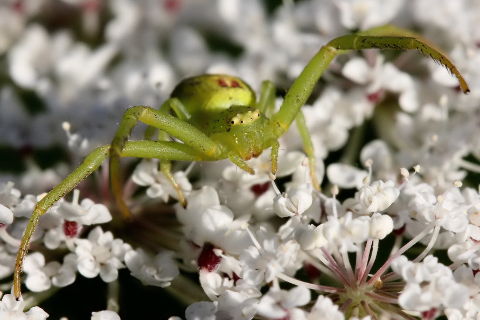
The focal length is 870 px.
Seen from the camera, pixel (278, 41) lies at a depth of 0.045 m.
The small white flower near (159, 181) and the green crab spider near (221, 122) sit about 0.004 m from each other.
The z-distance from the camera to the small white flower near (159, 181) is 0.036 m.
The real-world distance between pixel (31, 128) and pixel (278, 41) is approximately 0.013 m.
